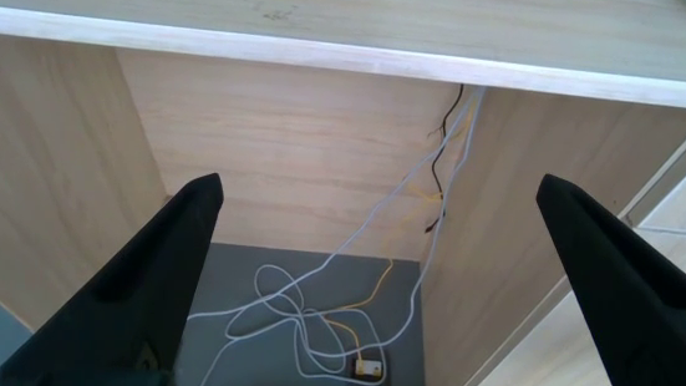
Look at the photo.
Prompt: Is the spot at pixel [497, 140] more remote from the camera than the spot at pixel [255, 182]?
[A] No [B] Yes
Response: [A] No

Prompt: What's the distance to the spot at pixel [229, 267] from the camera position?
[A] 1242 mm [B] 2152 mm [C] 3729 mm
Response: [A] 1242 mm

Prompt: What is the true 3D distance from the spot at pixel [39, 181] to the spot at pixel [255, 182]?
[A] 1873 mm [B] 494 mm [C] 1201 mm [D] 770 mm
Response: [B] 494 mm

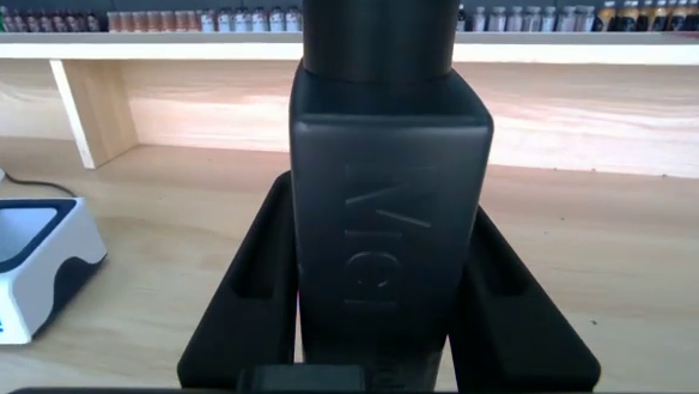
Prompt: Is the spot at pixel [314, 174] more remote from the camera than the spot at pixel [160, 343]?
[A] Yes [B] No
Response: [B] No

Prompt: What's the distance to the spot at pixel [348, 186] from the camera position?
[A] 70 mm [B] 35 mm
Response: [A] 70 mm

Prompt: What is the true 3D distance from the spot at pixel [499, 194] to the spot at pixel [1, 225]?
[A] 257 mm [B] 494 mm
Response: [B] 494 mm

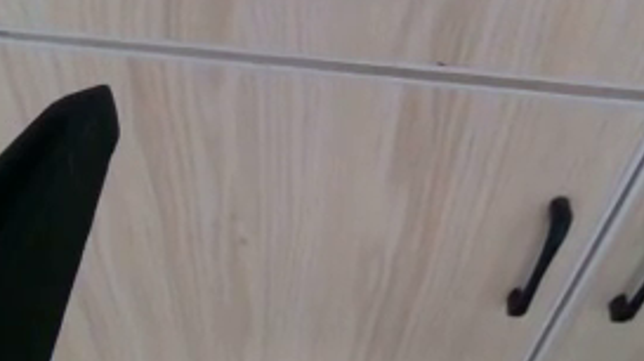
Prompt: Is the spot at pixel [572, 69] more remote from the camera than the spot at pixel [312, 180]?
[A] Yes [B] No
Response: [B] No

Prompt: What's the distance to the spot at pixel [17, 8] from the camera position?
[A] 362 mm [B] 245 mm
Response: [A] 362 mm

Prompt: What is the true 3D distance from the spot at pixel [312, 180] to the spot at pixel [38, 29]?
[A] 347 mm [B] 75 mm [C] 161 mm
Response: [C] 161 mm

